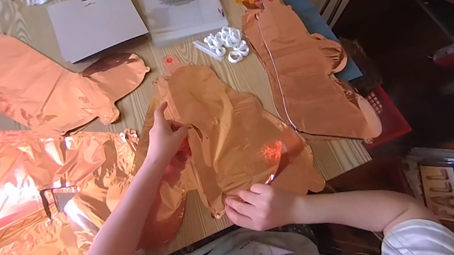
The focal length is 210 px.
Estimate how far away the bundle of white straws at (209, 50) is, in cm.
54.0
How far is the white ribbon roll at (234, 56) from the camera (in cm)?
53.5
